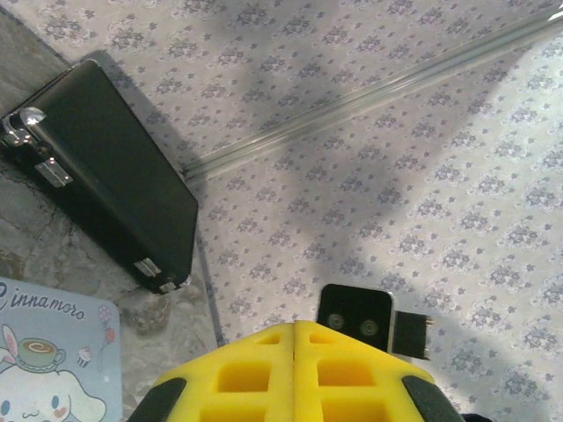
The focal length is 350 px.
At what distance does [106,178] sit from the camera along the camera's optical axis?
0.411m

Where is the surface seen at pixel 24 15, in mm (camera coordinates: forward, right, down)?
(470, -359, -269)

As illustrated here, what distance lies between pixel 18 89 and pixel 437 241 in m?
0.727

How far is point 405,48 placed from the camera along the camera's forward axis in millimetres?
745

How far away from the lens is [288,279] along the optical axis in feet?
2.472

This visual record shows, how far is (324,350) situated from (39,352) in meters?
0.260

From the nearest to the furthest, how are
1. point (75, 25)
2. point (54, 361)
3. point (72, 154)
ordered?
point (54, 361)
point (72, 154)
point (75, 25)

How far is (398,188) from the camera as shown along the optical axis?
754mm

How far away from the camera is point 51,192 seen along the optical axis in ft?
1.274

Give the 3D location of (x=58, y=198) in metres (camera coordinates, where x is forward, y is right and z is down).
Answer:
(0.395, -0.263, -0.015)

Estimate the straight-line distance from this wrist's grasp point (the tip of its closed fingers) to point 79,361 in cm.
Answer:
25.7

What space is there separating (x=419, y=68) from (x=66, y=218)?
77.5cm

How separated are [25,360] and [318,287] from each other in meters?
0.558

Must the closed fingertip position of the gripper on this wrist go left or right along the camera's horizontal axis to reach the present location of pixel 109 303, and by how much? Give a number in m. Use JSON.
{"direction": "left", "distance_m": 0.168}

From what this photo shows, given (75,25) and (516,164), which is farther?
(516,164)

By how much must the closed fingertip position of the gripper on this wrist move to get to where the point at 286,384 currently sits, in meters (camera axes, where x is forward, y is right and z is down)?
(-0.032, -0.001, -0.004)

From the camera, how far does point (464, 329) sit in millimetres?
637

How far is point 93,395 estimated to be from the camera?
0.272 meters

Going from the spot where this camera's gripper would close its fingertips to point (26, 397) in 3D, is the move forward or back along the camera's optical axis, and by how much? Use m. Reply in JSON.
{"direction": "forward", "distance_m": 0.132}

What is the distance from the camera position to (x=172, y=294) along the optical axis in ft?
1.898

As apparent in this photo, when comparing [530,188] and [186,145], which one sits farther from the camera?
[186,145]

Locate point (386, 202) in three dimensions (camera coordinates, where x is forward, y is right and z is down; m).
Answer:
(0.751, 0.219, -0.019)

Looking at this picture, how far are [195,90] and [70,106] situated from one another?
31.3cm

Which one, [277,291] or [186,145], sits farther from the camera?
[186,145]

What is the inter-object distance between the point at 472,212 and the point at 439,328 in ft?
0.797

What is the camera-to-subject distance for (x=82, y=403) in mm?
261

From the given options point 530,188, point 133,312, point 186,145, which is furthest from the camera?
point 186,145
